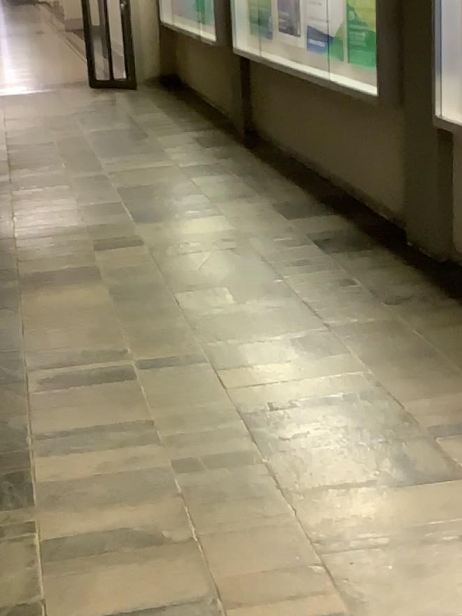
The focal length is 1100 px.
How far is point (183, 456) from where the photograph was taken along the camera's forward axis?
3.72 meters

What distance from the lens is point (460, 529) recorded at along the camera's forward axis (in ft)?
10.4

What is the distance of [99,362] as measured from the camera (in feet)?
14.9

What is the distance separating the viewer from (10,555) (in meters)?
3.16

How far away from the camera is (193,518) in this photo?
3315mm

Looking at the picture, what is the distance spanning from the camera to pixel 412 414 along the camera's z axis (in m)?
3.95
